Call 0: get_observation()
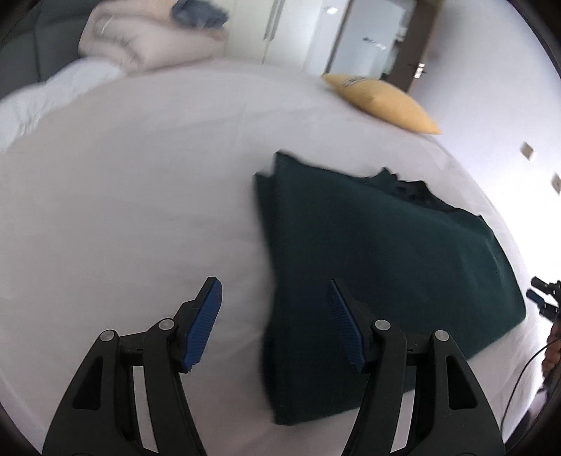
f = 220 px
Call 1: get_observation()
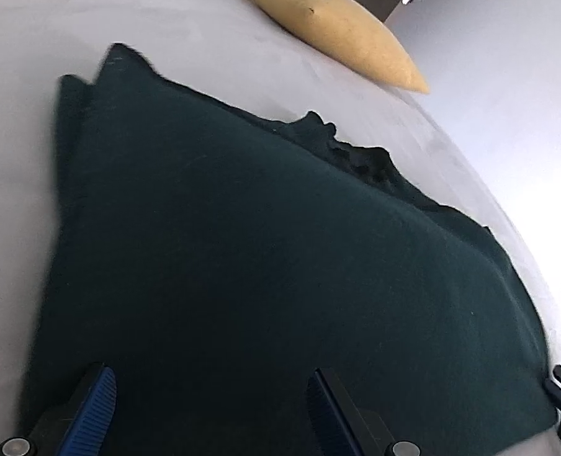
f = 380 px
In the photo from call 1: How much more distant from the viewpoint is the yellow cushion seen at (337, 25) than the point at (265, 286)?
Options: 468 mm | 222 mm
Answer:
468 mm
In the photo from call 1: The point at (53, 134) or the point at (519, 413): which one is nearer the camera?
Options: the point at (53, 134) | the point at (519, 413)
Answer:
the point at (53, 134)
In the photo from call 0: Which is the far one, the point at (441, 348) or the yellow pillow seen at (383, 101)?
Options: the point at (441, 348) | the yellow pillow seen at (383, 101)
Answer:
the yellow pillow seen at (383, 101)
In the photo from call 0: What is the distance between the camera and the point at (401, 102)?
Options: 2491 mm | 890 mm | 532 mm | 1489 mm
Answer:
532 mm
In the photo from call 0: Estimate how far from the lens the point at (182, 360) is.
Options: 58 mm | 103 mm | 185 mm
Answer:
58 mm
